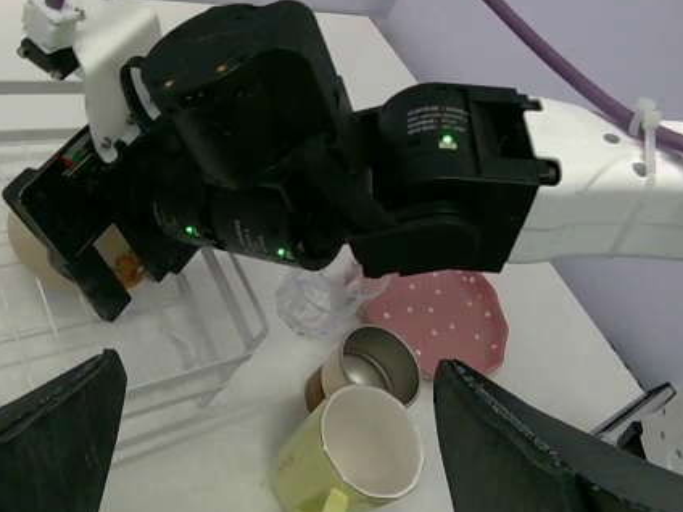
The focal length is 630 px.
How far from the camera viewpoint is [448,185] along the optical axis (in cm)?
26.6

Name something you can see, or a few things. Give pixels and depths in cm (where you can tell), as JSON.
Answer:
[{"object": "pink white-dotted plate", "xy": [440, 316], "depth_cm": 69.7}, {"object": "clear glass tumbler", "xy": [313, 303]}]

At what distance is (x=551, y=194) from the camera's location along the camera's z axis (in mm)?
272

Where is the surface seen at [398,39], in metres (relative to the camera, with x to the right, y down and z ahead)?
(0.093, -0.357, 1.069)

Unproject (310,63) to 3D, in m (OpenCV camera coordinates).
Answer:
(-0.012, -0.073, 0.244)

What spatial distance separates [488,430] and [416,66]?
100.9 centimetres

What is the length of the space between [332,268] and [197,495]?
0.263 metres

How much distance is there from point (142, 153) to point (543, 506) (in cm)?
28.9

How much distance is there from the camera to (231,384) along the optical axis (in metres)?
0.531

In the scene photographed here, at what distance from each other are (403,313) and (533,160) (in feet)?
1.348

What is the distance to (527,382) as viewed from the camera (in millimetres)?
720

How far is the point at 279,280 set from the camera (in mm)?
624

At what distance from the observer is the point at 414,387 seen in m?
0.528

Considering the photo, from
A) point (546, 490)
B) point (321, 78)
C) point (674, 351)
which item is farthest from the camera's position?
point (674, 351)

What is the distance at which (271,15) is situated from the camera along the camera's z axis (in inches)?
9.79

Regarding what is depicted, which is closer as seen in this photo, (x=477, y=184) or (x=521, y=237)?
(x=477, y=184)

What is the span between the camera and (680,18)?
2.527 feet

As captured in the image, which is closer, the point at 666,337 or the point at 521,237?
the point at 521,237
